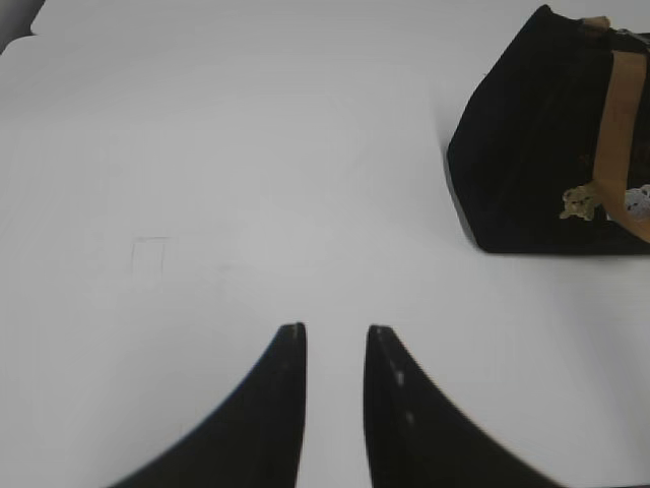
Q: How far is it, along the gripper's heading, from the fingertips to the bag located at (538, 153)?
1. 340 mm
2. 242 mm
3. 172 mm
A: 2. 242 mm
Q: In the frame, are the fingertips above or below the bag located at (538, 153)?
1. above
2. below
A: 2. below
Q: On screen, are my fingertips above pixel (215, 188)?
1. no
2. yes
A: 1. no
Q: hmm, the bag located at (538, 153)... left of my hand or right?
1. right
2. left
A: 1. right
